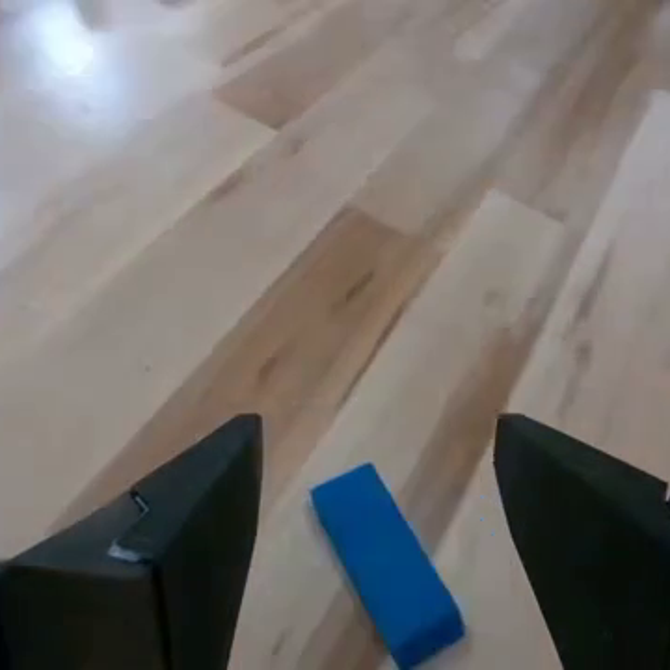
Avoiding the small blue eraser: gripper up or down in frame?
1: up 2: down
1
Would 60 millimeters of travel straight ahead put the fingertips further forward than the small blue eraser?
1: Yes 2: No
1
